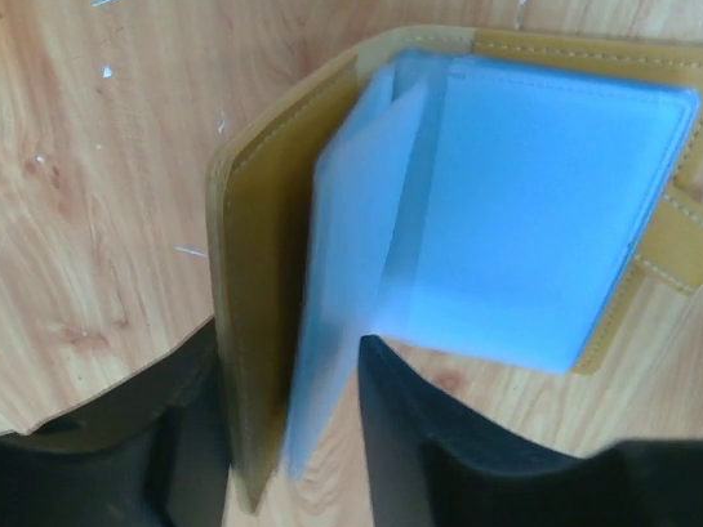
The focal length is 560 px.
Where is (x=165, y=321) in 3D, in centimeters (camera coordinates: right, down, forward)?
(-8.0, 2.5, 23.2)

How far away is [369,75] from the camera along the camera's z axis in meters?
0.12

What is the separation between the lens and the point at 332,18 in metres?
0.15

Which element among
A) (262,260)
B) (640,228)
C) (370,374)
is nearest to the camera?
(262,260)

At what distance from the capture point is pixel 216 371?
0.12 m

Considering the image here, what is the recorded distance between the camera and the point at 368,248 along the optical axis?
5.27 inches

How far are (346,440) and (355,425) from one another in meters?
0.01

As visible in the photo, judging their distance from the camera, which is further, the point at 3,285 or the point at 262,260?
the point at 3,285

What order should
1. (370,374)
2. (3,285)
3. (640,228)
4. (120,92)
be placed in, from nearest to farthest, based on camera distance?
(370,374) < (640,228) < (120,92) < (3,285)

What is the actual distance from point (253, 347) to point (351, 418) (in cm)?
14.5

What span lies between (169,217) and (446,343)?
106mm

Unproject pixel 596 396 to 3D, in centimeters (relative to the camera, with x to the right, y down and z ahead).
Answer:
(8.5, 4.7, 20.4)

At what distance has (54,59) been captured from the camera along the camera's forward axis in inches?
6.64

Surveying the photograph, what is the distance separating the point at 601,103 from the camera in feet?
0.44

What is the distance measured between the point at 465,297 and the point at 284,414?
7.1cm

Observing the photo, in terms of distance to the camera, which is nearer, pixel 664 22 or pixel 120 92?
pixel 664 22

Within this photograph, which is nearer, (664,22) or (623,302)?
(664,22)

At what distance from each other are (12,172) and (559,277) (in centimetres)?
19.5

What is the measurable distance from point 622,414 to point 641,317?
46mm

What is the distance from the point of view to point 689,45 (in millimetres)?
134

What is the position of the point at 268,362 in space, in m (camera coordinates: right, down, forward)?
(-0.017, 0.021, 0.115)

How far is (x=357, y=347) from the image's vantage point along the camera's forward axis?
0.15 m

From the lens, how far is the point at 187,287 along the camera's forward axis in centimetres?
21.7
